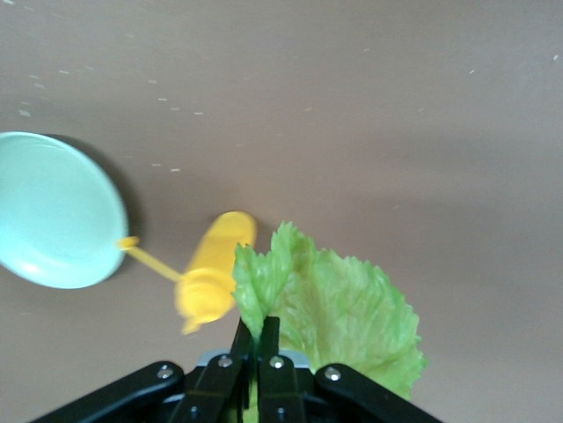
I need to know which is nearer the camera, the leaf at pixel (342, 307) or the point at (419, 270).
leaf at pixel (342, 307)
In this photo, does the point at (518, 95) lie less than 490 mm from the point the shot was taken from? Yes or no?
Yes
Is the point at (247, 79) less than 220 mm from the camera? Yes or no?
No
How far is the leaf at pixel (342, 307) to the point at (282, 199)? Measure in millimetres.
238
